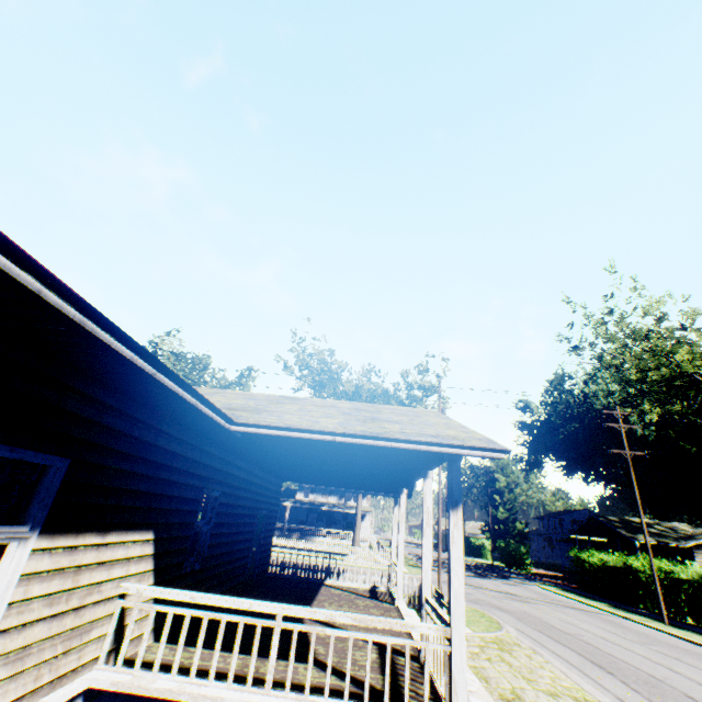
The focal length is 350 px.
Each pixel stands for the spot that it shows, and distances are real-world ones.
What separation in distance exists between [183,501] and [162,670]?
2.47 m

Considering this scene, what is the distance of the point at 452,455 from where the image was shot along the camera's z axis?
5.83 meters

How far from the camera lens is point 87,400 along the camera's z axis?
4.27m

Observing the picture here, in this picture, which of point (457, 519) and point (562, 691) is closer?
point (457, 519)

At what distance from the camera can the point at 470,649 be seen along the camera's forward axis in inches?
431

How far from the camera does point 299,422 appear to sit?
19.8 ft

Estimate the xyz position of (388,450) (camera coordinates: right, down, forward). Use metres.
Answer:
(0.69, 1.82, 6.43)

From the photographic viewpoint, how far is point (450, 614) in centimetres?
496

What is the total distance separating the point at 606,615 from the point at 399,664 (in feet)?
68.4

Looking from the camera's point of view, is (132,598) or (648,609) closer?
(132,598)

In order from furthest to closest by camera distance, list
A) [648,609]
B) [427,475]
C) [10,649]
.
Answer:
[648,609]
[427,475]
[10,649]

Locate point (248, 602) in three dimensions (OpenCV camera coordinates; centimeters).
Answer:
(-148, 363, 505)

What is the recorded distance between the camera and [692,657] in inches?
518

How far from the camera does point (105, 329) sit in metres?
2.82

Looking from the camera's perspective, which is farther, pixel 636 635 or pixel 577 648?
pixel 636 635

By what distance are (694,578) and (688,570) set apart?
1.83 feet

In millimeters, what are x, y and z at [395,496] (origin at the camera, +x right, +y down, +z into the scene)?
(1875, 6133, 14812)

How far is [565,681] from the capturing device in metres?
9.30

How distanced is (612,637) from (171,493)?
62.8ft

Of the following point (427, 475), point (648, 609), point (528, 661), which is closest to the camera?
point (427, 475)

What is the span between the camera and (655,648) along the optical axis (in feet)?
45.3

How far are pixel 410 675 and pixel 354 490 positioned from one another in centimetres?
948

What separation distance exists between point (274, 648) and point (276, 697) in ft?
1.64
